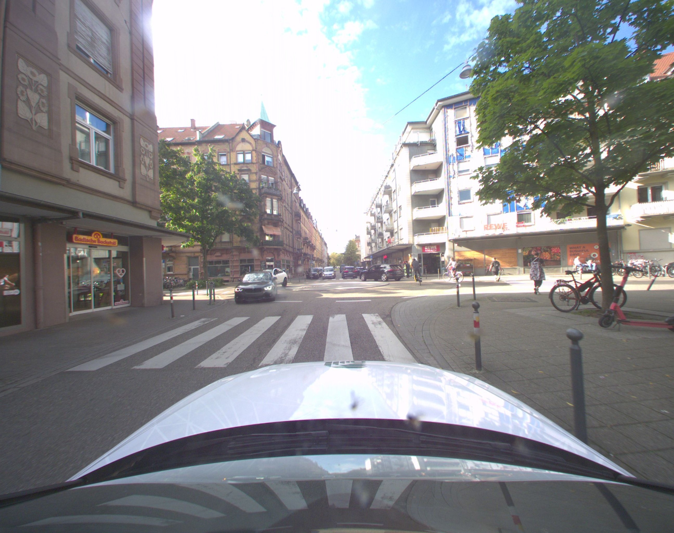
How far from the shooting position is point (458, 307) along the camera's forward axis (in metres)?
7.81

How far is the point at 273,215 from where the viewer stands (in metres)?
33.5

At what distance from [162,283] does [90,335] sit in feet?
19.7

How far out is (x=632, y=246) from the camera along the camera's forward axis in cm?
2005

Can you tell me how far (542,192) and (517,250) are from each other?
19986mm

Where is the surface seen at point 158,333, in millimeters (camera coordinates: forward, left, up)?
(6083, 4412, -1621)

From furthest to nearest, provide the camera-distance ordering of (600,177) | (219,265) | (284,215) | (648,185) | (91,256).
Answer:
(284,215), (219,265), (648,185), (91,256), (600,177)

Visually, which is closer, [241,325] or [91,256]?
[241,325]

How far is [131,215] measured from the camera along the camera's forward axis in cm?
1006

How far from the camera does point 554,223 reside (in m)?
21.3

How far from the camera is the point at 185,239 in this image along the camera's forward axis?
11.9 meters

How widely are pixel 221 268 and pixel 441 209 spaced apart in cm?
2772

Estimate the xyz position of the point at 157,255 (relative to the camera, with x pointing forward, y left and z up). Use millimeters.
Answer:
(11148, 8159, 396)

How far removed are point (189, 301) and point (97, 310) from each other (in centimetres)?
372

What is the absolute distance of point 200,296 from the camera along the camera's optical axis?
16.4 m

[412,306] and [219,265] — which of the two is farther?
[219,265]

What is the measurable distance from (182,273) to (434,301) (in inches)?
1326

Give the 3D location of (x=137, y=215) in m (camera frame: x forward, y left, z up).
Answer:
(10.30, 8.34, 1.99)

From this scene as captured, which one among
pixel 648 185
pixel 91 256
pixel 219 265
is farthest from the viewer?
pixel 219 265

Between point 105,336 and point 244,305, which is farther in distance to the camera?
point 244,305

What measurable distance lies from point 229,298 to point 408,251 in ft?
69.4

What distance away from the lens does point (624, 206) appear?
20231 millimetres

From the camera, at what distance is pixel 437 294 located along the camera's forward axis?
12.1 meters
